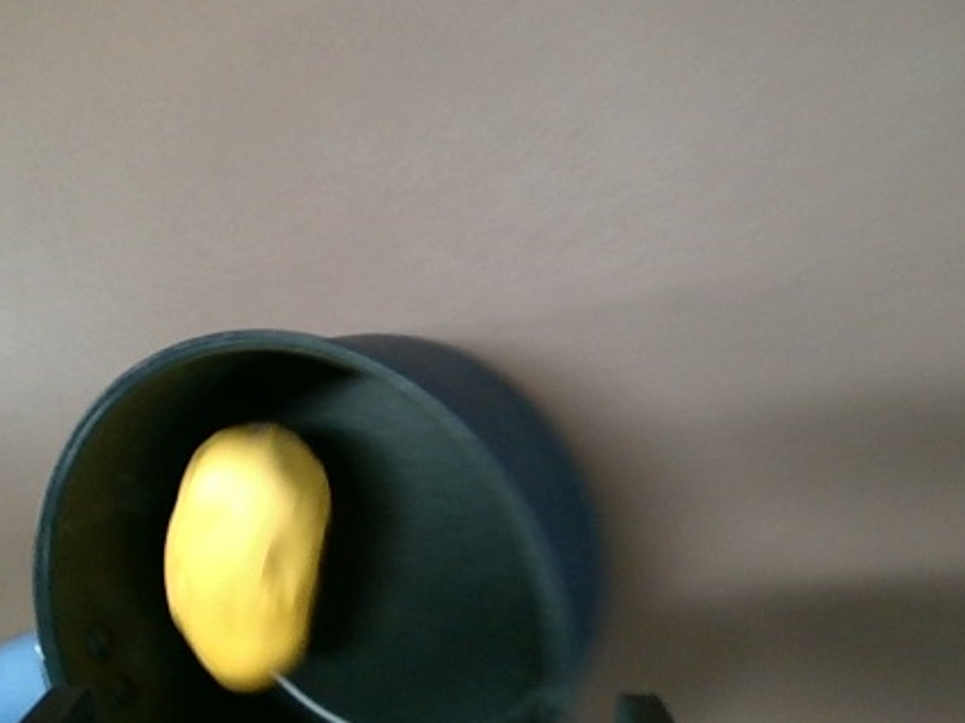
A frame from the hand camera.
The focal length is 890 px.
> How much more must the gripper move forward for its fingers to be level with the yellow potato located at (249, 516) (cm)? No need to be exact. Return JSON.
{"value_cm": 12}
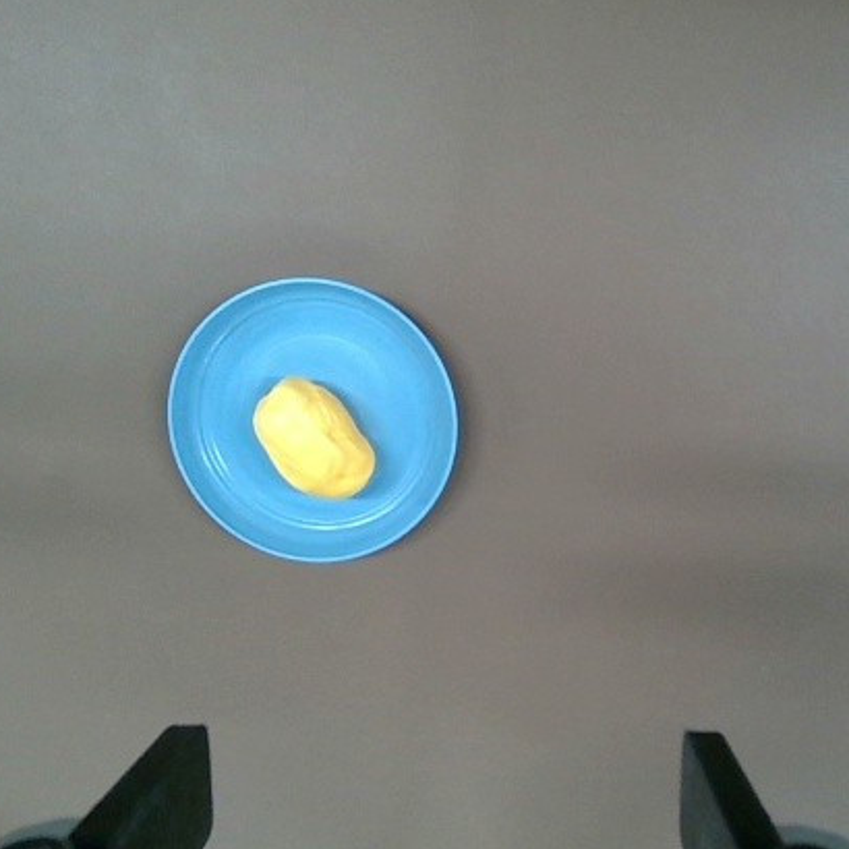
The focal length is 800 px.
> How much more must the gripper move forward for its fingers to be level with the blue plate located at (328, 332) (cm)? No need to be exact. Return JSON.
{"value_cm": 40}
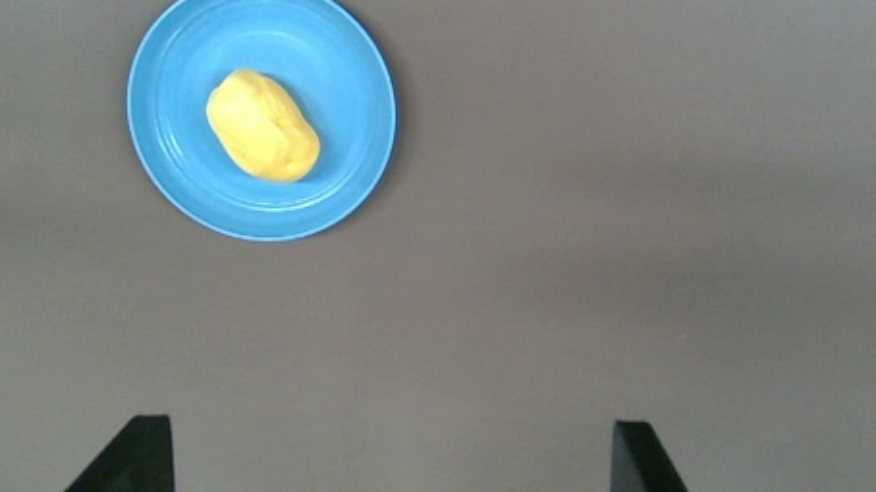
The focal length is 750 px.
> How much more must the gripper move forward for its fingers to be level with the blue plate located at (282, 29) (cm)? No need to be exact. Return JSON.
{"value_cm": 40}
